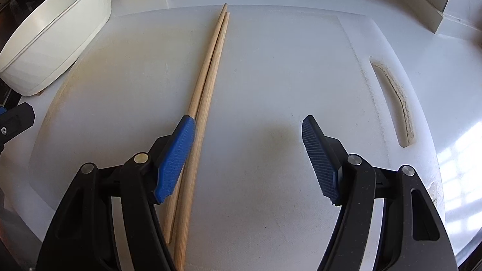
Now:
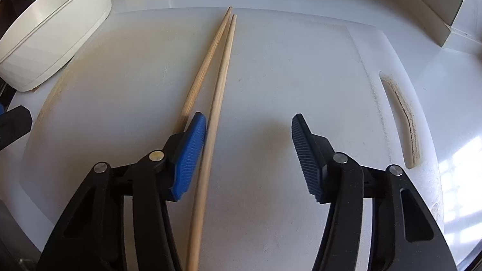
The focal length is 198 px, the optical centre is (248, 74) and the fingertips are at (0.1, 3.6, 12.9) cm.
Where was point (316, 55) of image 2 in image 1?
[308, 44]
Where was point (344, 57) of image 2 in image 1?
[335, 45]
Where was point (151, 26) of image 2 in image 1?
[151, 26]
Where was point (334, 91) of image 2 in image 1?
[325, 77]
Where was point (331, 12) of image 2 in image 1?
[322, 4]
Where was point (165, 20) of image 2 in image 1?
[164, 19]
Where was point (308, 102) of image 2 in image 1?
[301, 90]
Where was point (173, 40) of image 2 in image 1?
[172, 38]
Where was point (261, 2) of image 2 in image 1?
out of view
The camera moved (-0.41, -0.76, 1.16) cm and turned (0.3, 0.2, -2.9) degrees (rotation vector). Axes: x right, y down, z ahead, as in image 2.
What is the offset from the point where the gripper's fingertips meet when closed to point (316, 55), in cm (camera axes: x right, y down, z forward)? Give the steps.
Same point in image 1: (308, 44)
Lens distortion: small
Without the rotation = (308, 44) rotated by (-0.3, -0.2, 2.9) degrees = (309, 48)
Shift in x = 309 - 316 = -7 px, too small to triangulate
Estimated depth: about 17.4 cm
Right of the camera: about 6.3 cm
Down from the camera: about -1.7 cm
Offset = (right, down, depth) - fingertips = (6.3, -1.7, 17.4) - (0.1, 3.6, 12.9) = (6.2, -5.3, 4.5) cm
Between the fingers? no
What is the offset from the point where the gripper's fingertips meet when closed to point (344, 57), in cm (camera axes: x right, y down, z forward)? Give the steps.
Same point in image 1: (335, 45)
Lens distortion: small
Without the rotation = (335, 45) rotated by (-0.3, -0.2, 2.9) degrees = (335, 51)
Shift in x = 335 - 344 = -9 px, too small to triangulate
Estimated depth: about 17.4 cm
Right of the camera: about 9.3 cm
Down from the camera: about -1.6 cm
Offset = (right, down, depth) - fingertips = (9.3, -1.6, 17.4) - (0.1, 3.6, 12.9) = (9.2, -5.2, 4.5) cm
Between the fingers? no
